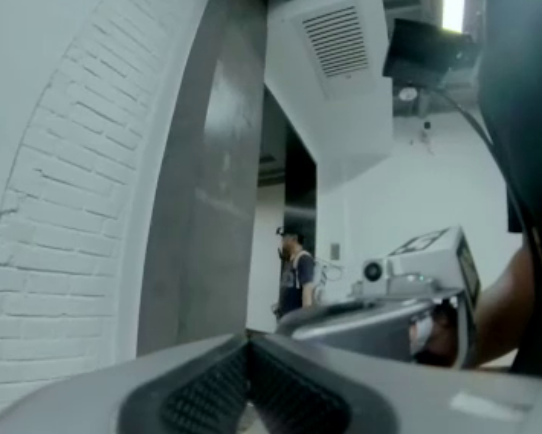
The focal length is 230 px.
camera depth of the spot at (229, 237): 0.83 m
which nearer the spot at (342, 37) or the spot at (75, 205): the spot at (75, 205)
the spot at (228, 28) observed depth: 0.88 m
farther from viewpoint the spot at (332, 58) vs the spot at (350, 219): the spot at (350, 219)
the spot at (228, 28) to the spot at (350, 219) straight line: 2.79 m
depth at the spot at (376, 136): 2.52 m
